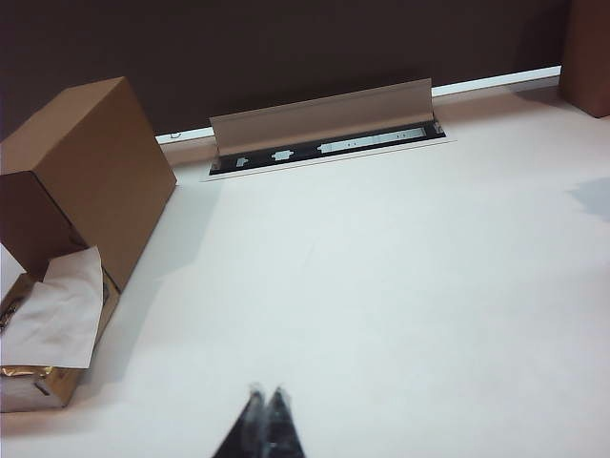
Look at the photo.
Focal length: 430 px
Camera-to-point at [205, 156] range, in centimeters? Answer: 75.0
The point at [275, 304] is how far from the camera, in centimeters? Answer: 45.6
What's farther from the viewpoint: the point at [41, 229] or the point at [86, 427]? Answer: point at [41, 229]
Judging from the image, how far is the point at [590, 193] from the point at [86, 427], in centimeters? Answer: 57.9
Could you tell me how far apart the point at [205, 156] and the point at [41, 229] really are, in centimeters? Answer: 34.0
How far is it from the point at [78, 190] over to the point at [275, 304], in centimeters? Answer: 24.0
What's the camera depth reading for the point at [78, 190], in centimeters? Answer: 45.9
